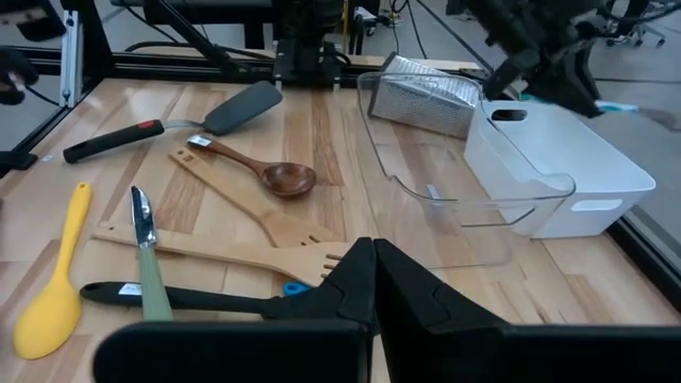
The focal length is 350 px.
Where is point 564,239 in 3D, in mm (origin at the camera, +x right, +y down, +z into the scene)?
(265, 56, 410)

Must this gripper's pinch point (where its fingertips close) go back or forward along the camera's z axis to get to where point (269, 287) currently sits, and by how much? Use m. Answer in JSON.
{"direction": "forward", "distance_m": 0.216}

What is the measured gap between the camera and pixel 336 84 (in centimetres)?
64.9

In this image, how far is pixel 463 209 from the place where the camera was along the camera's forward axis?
297 mm

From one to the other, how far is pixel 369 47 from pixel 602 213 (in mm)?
3160

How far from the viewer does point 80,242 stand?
343 millimetres

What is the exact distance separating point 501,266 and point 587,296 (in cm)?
8.6

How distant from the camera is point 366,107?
597mm

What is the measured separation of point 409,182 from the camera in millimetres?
464

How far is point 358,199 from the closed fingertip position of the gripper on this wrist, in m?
0.321

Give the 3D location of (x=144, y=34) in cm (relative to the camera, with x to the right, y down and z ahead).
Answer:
(-42.3, -34.0, 73.6)

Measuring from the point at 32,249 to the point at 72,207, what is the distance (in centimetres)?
5.2

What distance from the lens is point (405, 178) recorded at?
1.549 feet

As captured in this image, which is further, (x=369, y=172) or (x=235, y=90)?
(x=235, y=90)

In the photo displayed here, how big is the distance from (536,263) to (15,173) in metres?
0.610

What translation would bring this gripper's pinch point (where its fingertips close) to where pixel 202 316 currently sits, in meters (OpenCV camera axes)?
(-0.130, 0.088, 0.188)

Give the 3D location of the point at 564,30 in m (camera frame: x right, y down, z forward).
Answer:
(0.233, -0.171, 0.359)

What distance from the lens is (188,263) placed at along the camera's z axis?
1.103ft

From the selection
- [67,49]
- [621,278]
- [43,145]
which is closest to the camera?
[621,278]

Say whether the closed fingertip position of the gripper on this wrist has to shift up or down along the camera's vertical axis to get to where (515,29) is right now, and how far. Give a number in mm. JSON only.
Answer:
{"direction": "up", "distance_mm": 195}

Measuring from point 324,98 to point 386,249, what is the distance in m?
0.568

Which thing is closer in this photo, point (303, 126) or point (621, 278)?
point (621, 278)

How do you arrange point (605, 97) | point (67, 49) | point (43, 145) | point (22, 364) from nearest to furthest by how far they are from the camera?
point (22, 364) → point (43, 145) → point (67, 49) → point (605, 97)

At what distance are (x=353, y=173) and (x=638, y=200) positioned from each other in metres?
0.323

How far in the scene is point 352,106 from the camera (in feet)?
2.024

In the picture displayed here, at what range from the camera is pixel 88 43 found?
566 millimetres
